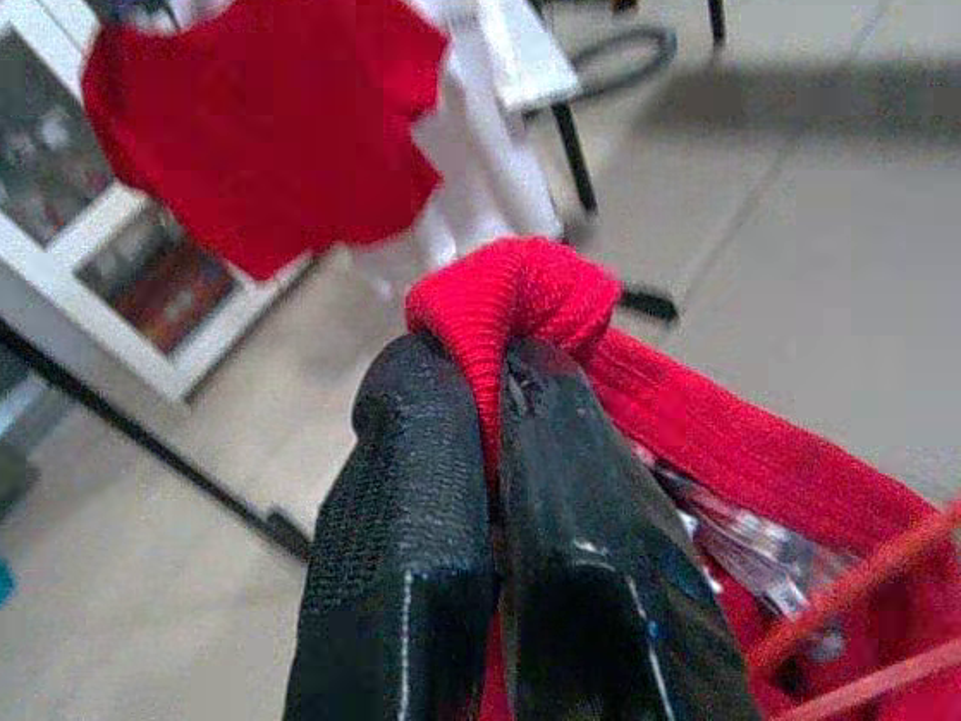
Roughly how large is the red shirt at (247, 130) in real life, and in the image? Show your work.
Physical size ≈ 38.3 cm
Endpoints: (143, 190), (432, 27)
Size in pixels = √((432 − 143)² + (190 − 27)²) = 332 px
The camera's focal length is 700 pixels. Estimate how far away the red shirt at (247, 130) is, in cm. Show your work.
Distance from the camera = focal length × physical size / size in pixels = 700 × 38.3 / 332 = 80.8 cm
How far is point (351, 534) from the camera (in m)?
0.063
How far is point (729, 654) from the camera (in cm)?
6.1
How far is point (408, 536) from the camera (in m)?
0.059
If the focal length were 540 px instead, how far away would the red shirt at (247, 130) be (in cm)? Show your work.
Distance from the camera = focal length × physical size / size in pixels = 540 × 38.3 / 332 = 62.3 cm
